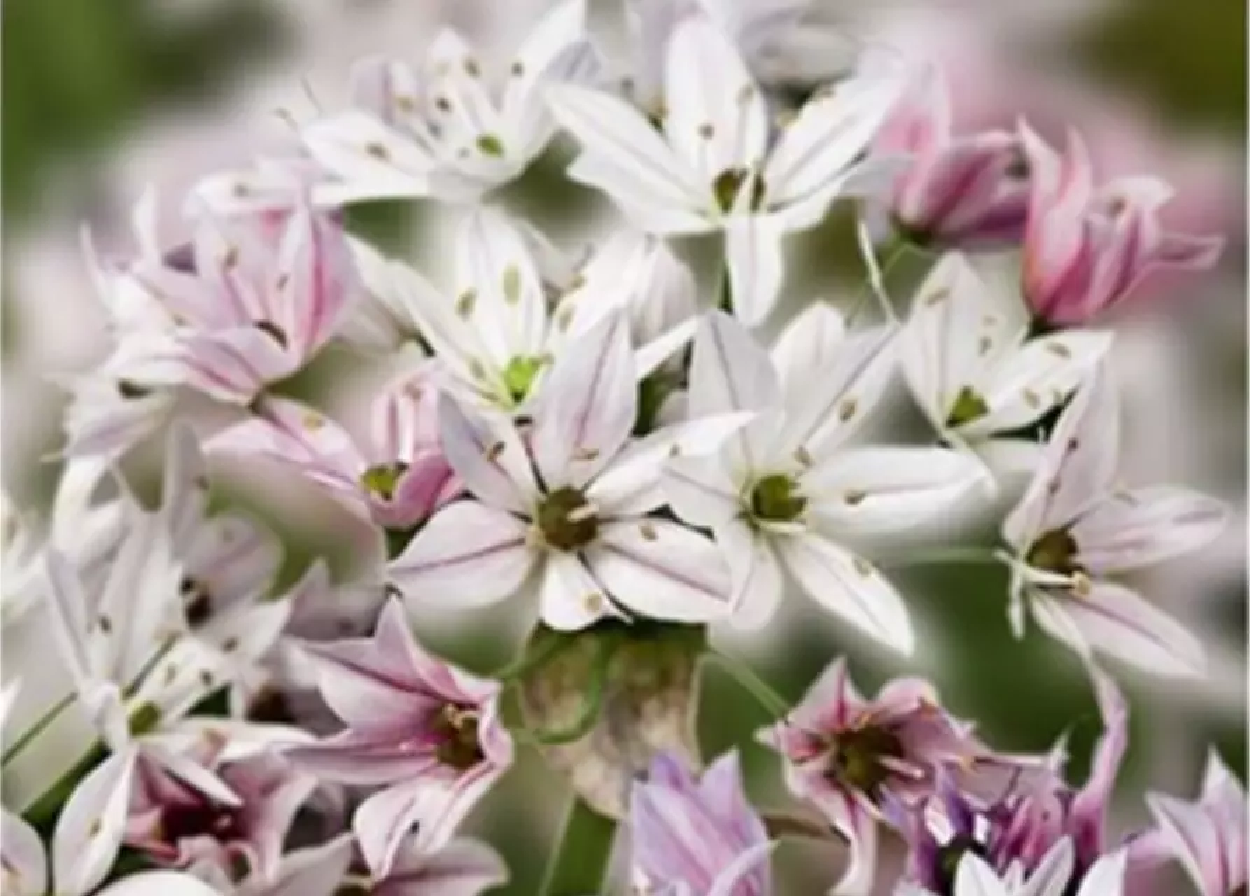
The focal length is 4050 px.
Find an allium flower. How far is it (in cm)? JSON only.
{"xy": [570, 504], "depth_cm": 18.8}
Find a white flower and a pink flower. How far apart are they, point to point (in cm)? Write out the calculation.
White flower: pixel (521, 312), depth ≈ 19.7 cm
Pink flower: pixel (405, 737), depth ≈ 18.7 cm
Gap in the image plane ≈ 2.1 cm
Depth gap = 19.7 − 18.7 = 1.0 cm
Straight-line distance = √(gap in the image plane² + depth gap²) = √(2.1² + 1.0²) = 2.3 cm
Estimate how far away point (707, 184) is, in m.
0.20
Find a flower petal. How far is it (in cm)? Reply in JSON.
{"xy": [888, 487], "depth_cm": 19.2}
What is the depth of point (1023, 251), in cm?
20.5
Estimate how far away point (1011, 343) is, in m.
0.20
